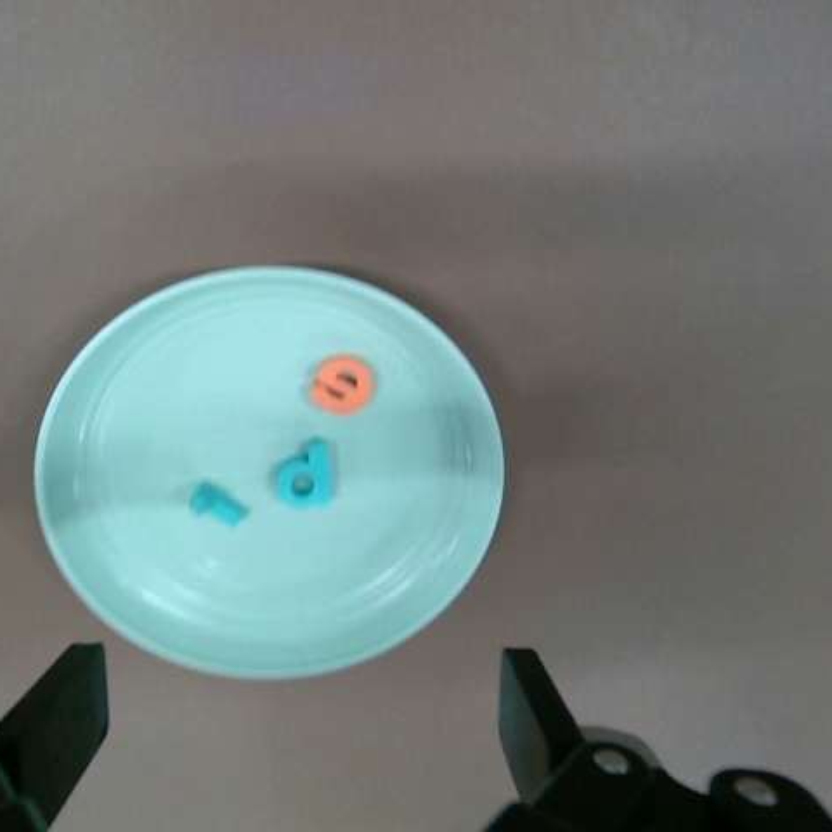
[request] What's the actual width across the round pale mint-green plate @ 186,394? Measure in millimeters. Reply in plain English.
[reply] For the round pale mint-green plate @ 186,394, the width is 195 millimeters.
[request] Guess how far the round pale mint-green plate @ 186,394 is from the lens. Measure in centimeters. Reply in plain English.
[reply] Looking through the camera, the round pale mint-green plate @ 186,394 is about 28.7 centimeters away.
